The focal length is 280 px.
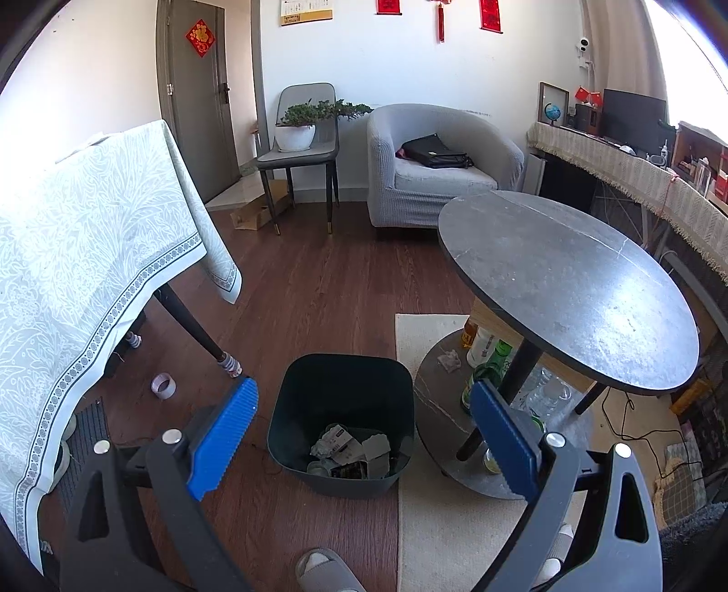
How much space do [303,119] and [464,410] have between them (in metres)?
1.32

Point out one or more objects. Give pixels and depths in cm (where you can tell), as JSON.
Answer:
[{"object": "green glass bottle", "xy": [494, 364]}, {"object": "crumpled white tissue", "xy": [448, 361], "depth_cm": 64.9}, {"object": "white tape roll", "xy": [164, 386], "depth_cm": 72.4}, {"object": "dark grey plastic bin", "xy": [296, 410], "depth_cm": 50.6}]

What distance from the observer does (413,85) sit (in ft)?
4.16

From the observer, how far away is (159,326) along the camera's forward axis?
3.089 ft

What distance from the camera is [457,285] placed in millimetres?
1086

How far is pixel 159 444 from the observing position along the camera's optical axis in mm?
61

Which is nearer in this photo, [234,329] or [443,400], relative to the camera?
[443,400]

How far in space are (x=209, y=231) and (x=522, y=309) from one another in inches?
21.50

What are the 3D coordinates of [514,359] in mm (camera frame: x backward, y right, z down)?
(-291, 181, 68)

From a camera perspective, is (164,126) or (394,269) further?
(394,269)

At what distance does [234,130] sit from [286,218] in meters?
1.54

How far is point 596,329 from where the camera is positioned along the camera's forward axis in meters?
0.20

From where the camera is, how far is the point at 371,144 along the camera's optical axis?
1000mm

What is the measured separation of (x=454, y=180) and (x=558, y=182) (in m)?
0.85

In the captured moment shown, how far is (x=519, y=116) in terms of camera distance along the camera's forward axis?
1287mm

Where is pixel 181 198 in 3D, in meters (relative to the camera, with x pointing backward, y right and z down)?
(-0.400, -0.321, -0.184)

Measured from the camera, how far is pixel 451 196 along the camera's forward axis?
1.11m

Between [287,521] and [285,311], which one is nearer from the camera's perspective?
[287,521]
